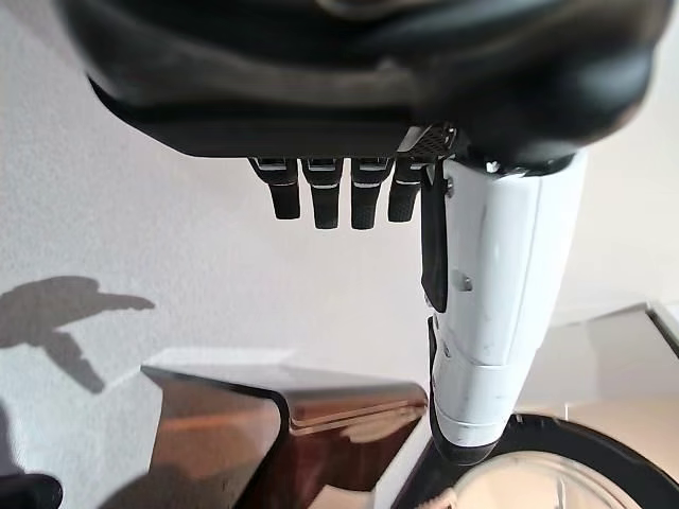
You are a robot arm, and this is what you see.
what depth is the spot at pixel (589, 436) at
[A] 92 centimetres
[B] 25 centimetres
[C] 47 centimetres

C

the depth at the spot at pixel (48, 133)?
[A] 76 centimetres
[B] 46 centimetres

B

Does the spot at pixel (48, 266) fall at a range of less than 30 centimetres from the camera?
[A] Yes
[B] No

B

How far is the spot at pixel (57, 161) from me, looking through this camera?
[A] 46 centimetres
[B] 25 centimetres

A

How much distance separates the camera from the spot at pixel (19, 200)?
[A] 13 centimetres
[B] 43 centimetres
[C] 77 centimetres
[D] 23 centimetres

B

From the spot at pixel (57, 161), how far is the spot at pixel (72, 136)?
[A] 4 centimetres
[B] 8 centimetres

A

Is the spot at pixel (16, 126) more distant from the camera than 100 centimetres?
[A] No
[B] Yes

A

